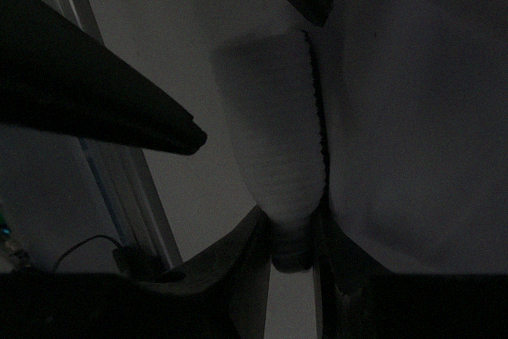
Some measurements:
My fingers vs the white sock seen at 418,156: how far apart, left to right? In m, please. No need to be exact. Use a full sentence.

The horizontal offset in the image from the tool tip to the white sock seen at 418,156 is 0.04 m right.

